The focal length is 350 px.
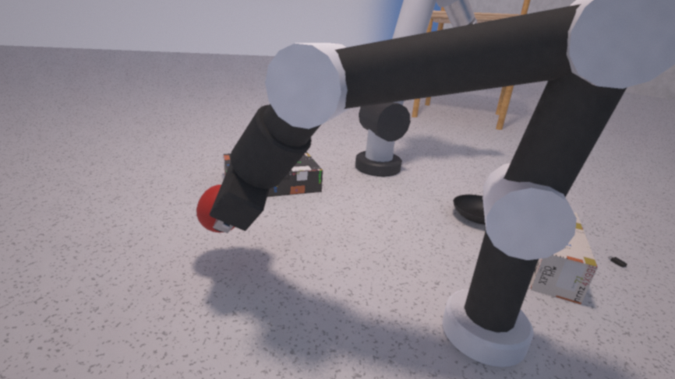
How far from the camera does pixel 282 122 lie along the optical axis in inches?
14.73

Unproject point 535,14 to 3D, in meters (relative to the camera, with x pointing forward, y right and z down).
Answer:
(0.299, 0.170, -0.150)

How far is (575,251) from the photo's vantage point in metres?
0.528

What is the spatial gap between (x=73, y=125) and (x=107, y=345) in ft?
3.569

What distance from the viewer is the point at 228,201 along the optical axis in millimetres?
415

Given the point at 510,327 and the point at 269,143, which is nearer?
the point at 269,143

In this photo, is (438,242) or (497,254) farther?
(438,242)

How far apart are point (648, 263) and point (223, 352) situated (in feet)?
2.435

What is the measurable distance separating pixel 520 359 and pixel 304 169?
1.783 feet

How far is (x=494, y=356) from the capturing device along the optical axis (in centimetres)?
40.4

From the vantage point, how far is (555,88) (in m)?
0.318

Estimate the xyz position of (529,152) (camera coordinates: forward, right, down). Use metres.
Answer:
(0.341, 0.187, -0.037)

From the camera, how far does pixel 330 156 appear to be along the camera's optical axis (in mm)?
1073

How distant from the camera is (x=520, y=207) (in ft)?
1.117

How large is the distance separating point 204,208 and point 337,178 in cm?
46.5

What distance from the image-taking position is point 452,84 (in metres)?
0.322

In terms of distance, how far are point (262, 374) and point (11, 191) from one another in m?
0.721

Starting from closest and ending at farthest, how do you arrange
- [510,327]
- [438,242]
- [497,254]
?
[497,254], [510,327], [438,242]

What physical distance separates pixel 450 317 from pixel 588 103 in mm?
281

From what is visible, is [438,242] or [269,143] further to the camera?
[438,242]

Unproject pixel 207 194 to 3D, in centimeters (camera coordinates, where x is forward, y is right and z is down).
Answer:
(49.7, -18.6, 0.7)

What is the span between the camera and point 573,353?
1.443 feet

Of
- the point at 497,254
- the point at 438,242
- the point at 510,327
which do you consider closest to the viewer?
the point at 497,254
